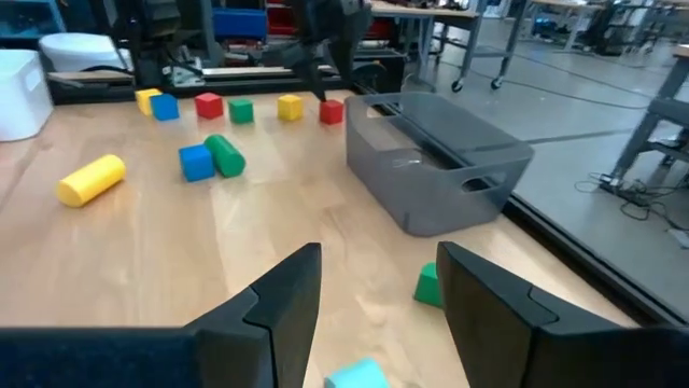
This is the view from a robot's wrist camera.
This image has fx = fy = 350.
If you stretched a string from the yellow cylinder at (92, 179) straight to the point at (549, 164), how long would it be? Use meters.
2.729 m
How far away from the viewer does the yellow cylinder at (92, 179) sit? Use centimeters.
34.7 cm
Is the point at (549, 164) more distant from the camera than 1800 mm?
Yes
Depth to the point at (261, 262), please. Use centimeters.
30.5 cm
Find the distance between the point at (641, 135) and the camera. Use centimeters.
211.3 cm
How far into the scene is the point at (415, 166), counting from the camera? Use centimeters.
31.0 cm
